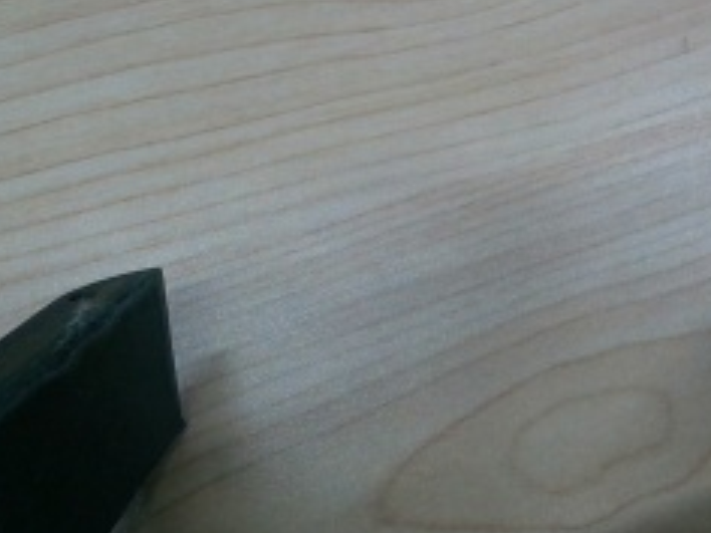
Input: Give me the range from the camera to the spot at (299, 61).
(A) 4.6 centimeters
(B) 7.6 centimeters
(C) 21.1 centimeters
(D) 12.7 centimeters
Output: D
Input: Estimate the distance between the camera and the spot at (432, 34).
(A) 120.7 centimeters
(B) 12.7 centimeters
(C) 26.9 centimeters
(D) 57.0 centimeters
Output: B
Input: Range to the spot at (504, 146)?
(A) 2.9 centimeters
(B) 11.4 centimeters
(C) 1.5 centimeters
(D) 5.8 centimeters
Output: B
